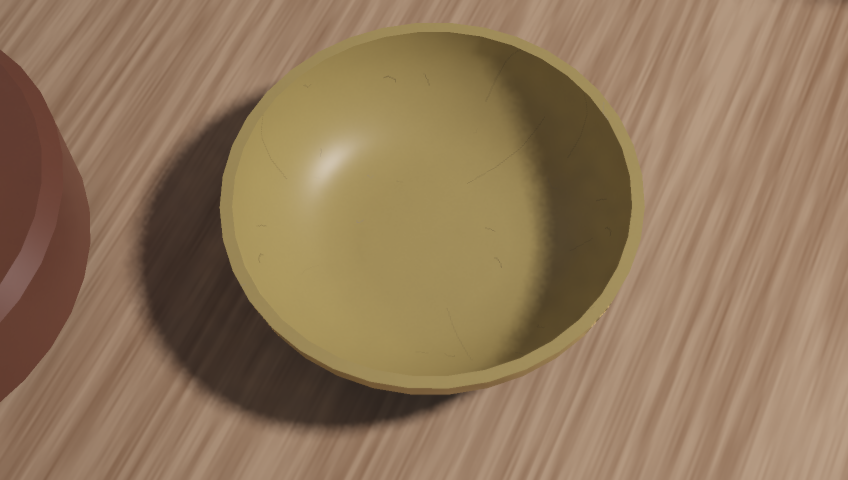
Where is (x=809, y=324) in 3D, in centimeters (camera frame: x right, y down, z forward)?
(9.7, 2.1, 32.9)

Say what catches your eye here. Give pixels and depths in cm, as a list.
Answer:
- bowl [432,207]: 34.3 cm

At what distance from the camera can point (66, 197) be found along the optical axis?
12.56 inches

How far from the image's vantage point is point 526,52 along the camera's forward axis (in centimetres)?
33.6

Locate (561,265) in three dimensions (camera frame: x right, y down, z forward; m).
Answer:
(0.035, 0.006, 0.331)

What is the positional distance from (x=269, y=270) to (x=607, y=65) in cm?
11.5

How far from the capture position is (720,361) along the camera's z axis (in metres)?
0.324

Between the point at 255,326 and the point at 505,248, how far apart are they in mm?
67

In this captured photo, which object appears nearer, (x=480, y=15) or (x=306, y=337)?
(x=306, y=337)

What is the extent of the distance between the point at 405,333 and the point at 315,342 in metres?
0.026

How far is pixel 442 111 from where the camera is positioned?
35.1cm

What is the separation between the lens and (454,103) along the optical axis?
0.350 metres

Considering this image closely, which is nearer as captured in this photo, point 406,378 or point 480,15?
point 406,378

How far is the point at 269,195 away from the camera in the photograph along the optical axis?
1.094ft

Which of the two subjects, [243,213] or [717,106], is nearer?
[243,213]

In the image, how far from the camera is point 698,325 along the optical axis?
0.329 m

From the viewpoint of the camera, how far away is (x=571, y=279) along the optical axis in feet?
1.068
